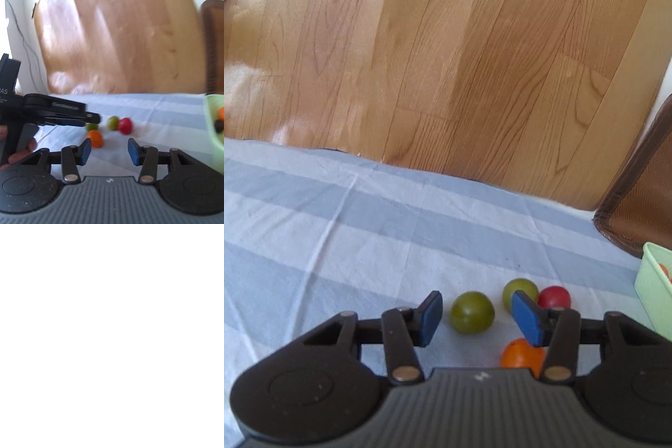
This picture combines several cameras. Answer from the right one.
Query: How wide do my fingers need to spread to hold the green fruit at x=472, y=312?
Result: 0.029 meters.
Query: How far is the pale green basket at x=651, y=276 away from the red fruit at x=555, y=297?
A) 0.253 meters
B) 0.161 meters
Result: B
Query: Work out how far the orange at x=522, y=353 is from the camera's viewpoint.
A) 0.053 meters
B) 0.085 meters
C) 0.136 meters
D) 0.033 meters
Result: C
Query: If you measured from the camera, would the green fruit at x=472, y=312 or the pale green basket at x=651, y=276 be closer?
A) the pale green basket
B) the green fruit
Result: B
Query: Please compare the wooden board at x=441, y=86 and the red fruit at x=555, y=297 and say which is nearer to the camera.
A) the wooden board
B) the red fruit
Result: B
